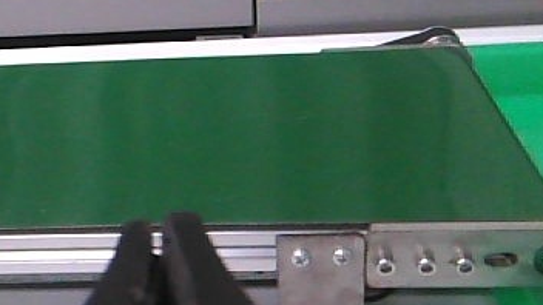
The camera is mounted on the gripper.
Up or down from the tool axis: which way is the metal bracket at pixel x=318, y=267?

Down

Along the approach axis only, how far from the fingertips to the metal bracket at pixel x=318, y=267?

0.129 metres

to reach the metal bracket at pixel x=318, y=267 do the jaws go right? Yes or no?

Yes

